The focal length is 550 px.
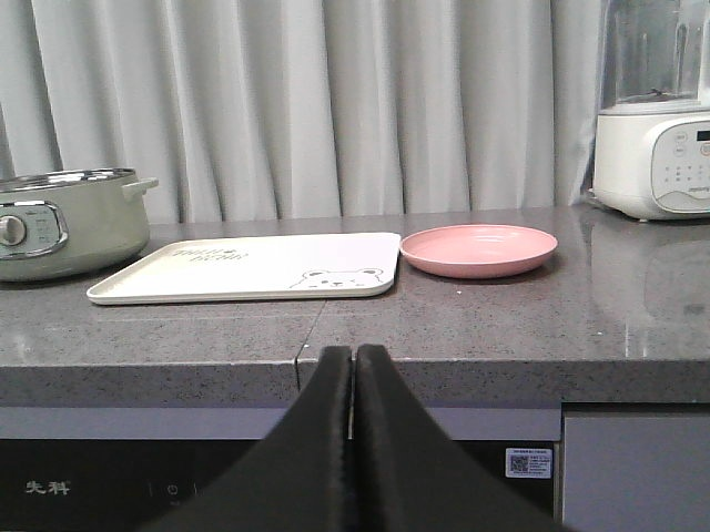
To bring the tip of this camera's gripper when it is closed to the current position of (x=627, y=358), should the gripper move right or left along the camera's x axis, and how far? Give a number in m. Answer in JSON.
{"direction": "right", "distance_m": 0.222}

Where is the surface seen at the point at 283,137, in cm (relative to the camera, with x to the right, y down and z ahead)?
(-14.1, -22.3, 110.0)

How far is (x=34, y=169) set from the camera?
117.9 centimetres

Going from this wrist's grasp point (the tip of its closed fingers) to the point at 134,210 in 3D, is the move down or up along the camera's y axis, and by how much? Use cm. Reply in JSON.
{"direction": "up", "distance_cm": 8.9}

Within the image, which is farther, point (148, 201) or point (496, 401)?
point (148, 201)

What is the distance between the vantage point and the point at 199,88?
1.091 meters

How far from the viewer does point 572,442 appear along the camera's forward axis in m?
0.486

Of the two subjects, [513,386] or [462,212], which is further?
[462,212]

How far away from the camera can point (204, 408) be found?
51.2 cm

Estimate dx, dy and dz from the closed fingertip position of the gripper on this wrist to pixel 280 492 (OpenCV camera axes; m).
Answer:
(-0.009, -0.001, -0.055)

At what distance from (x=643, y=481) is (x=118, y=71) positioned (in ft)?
3.555

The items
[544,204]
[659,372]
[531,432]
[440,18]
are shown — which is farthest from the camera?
[544,204]

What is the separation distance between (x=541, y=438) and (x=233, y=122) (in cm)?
84.9

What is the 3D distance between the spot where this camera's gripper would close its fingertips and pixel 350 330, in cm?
42.5

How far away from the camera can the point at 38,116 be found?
1.152 metres

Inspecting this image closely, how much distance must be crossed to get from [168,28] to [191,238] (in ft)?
1.376

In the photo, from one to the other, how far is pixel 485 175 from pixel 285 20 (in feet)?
1.572

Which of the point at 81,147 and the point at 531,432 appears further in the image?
the point at 81,147

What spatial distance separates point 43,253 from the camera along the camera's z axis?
29.23 inches

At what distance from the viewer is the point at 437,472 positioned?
0.233 ft

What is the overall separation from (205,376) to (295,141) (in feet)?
2.198

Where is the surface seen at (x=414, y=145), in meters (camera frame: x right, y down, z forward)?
(0.118, -0.202, 1.074)

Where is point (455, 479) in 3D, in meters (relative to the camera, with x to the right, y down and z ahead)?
(0.013, 0.029, 0.070)

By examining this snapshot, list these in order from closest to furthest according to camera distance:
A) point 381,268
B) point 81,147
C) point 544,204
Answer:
point 381,268
point 544,204
point 81,147

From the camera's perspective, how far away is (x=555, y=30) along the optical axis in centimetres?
99.5

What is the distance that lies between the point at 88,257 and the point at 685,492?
2.463 ft

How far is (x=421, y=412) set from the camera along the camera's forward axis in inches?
3.51
